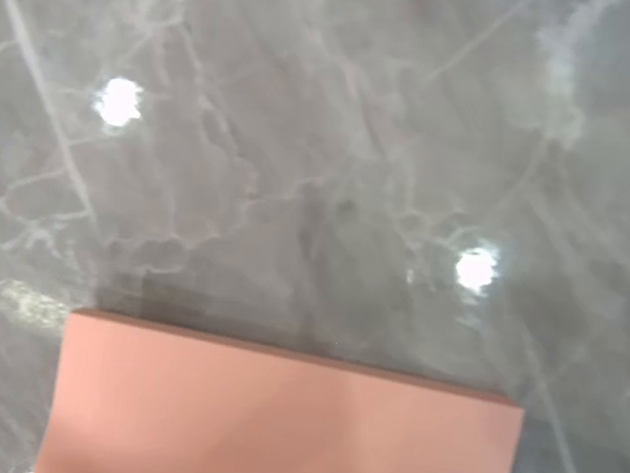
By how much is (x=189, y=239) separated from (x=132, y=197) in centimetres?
1.3

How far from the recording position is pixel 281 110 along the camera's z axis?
0.10 m

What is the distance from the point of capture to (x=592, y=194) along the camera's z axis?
0.305 feet

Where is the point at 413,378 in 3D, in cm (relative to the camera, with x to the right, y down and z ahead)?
(1.7, 2.3, 9.3)

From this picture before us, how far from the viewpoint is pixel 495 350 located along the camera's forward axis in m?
0.09

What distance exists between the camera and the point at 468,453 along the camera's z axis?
89mm

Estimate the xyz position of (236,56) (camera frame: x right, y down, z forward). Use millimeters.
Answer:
(-14, -28, 96)

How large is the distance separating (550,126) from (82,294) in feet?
0.28

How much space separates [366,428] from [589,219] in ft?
0.16

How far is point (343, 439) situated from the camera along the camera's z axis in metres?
0.09

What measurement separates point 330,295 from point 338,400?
1.7 cm

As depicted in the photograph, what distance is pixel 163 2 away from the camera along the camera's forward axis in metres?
0.10

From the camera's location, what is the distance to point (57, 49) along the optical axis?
0.323ft

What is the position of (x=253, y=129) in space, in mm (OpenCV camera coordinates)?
(-11, -17, 96)

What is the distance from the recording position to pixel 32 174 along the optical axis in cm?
9.9

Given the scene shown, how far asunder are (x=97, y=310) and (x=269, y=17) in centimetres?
5.7

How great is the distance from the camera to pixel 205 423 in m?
0.09
